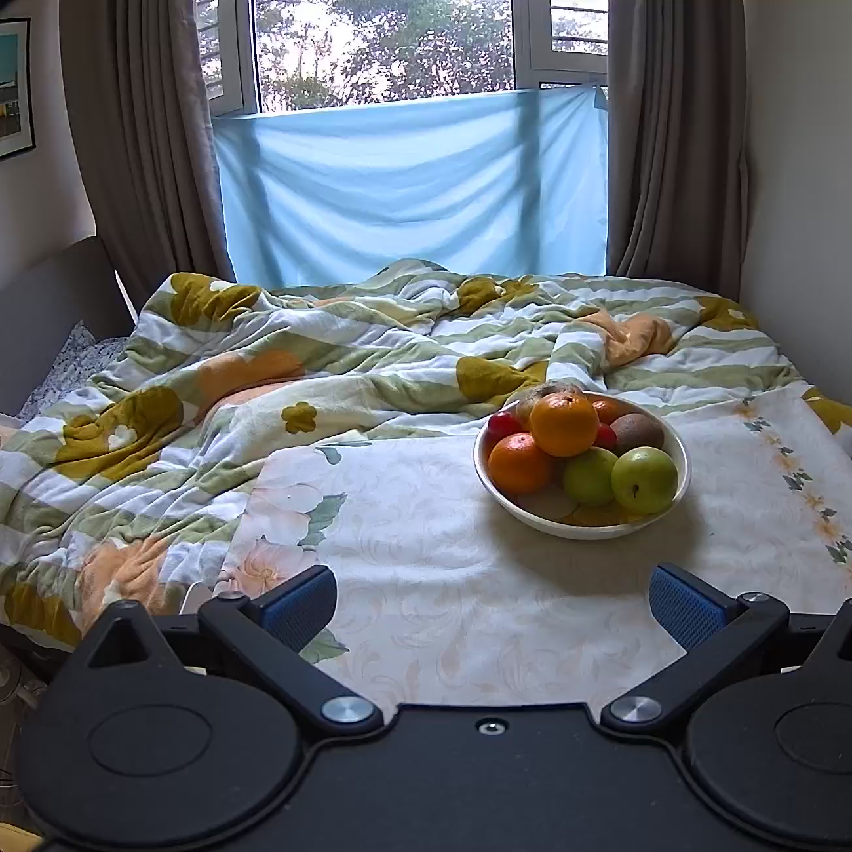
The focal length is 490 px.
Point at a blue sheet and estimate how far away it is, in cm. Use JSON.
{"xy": [497, 181], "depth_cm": 141.6}
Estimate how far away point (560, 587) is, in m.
0.365
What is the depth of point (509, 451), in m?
0.419
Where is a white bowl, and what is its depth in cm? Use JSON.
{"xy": [563, 533], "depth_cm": 38.0}
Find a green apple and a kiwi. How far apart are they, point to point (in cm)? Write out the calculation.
Green apple: at (643, 474), depth ≈ 36.2 cm
Kiwi: at (636, 430), depth ≈ 44.5 cm
Offset in the image plane ≈ 4.3 cm
Depth offset = 44.5 - 36.2 = 8.3 cm
Straight-line distance = sqrt(offset in the image plane^2 + depth offset^2) = sqrt(4.3^2 + 8.3^2) = 9.3 cm
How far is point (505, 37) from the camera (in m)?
1.127
